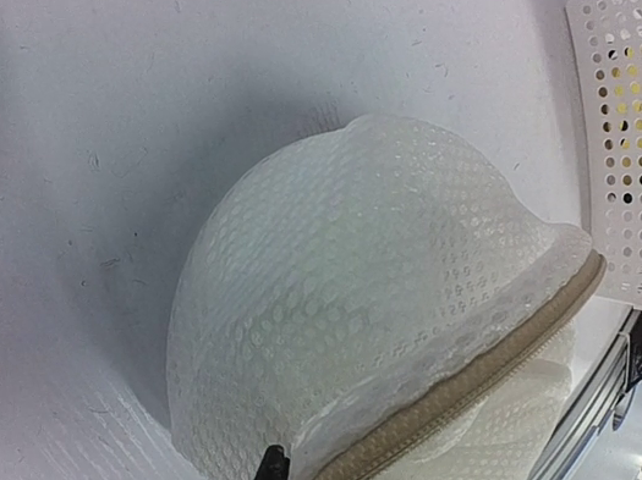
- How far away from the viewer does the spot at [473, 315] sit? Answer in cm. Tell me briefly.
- Depth: 7.7 cm.
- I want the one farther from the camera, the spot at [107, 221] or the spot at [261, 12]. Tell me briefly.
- the spot at [261, 12]
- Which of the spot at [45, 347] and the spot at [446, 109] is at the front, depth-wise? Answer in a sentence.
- The spot at [45, 347] is closest.
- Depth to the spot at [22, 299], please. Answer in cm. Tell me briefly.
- 11.2 cm.
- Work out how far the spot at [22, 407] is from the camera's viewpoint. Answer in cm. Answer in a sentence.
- It's 11.1 cm away.
